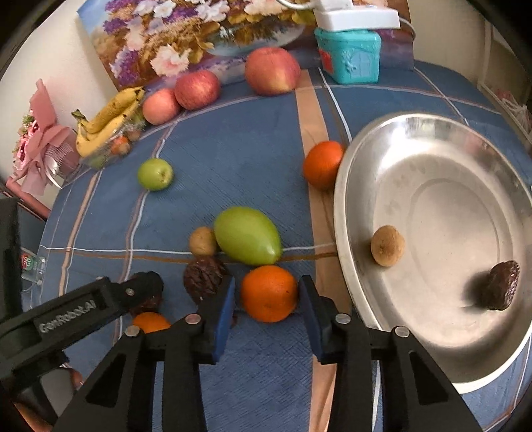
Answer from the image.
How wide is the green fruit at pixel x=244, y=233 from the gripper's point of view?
4.1cm
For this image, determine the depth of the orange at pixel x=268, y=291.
10.9cm
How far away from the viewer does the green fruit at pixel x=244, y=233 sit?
12.5cm
